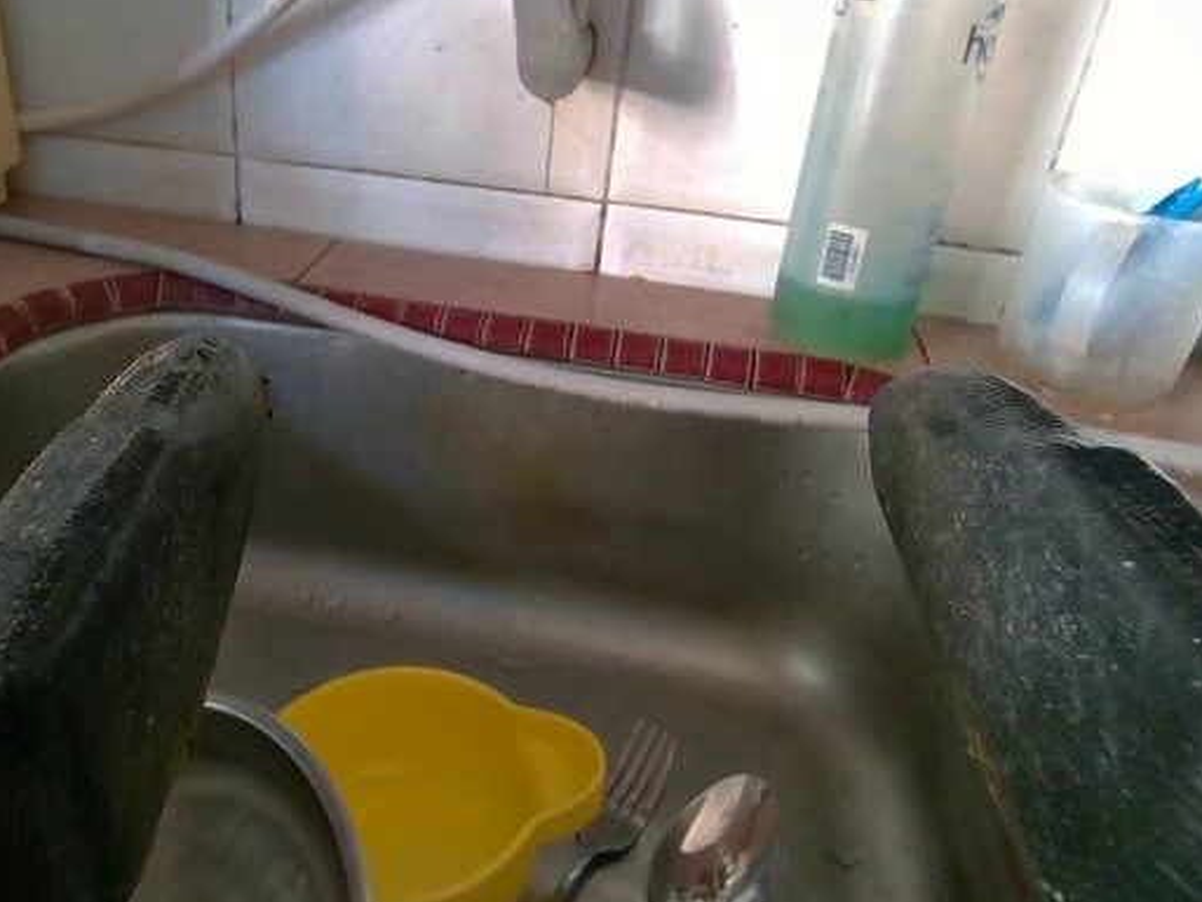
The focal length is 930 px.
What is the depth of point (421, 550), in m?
0.452
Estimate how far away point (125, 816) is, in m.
0.067
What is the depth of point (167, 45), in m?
0.465
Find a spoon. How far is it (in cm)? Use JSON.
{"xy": [717, 851], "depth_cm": 35.2}
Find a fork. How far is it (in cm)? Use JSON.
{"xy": [637, 773], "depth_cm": 38.5}
